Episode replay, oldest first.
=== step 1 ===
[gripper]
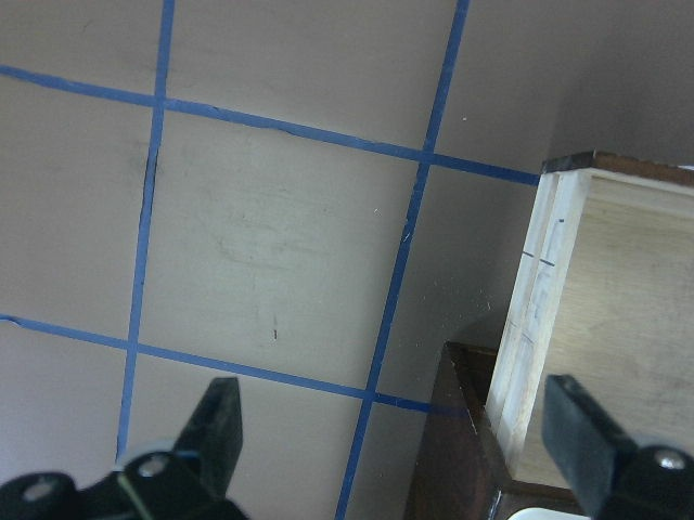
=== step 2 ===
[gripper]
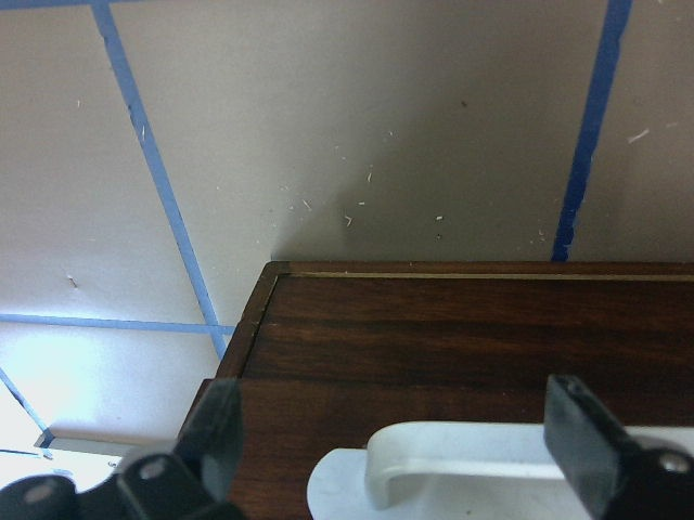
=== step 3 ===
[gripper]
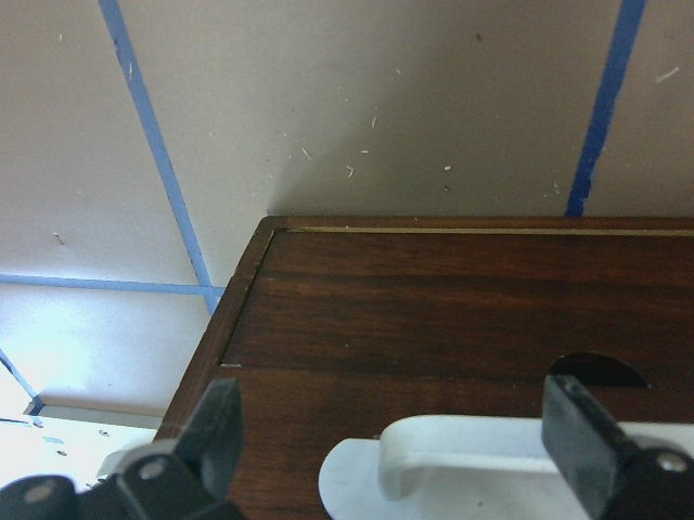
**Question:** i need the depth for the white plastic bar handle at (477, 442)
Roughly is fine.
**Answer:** 16 cm

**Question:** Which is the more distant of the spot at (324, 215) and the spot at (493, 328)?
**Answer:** the spot at (324, 215)

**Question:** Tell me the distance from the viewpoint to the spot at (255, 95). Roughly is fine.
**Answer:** 26 cm

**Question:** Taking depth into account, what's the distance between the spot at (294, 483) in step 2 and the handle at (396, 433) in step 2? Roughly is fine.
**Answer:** 6 cm

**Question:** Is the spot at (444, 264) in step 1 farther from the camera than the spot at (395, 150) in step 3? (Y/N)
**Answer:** Y

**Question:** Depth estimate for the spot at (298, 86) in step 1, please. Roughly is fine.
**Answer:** 43 cm

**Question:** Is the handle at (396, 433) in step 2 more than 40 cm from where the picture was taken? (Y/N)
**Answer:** N

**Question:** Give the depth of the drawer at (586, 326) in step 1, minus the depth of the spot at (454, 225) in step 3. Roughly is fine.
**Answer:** 5 cm

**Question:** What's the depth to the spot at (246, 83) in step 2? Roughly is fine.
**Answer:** 26 cm

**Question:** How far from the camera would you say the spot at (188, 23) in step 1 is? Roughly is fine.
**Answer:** 42 cm

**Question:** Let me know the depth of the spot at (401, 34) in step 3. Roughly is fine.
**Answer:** 23 cm

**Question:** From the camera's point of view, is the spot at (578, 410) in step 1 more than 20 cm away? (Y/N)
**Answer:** N

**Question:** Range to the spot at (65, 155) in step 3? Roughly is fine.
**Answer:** 31 cm

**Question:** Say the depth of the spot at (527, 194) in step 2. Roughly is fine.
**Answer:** 28 cm

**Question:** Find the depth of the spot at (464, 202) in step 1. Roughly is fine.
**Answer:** 45 cm

